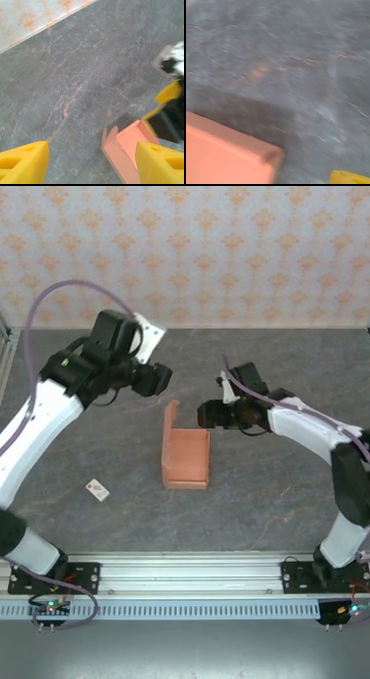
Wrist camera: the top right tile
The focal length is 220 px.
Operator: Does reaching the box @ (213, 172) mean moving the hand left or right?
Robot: left
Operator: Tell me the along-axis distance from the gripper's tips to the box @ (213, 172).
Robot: 8.3 centimeters
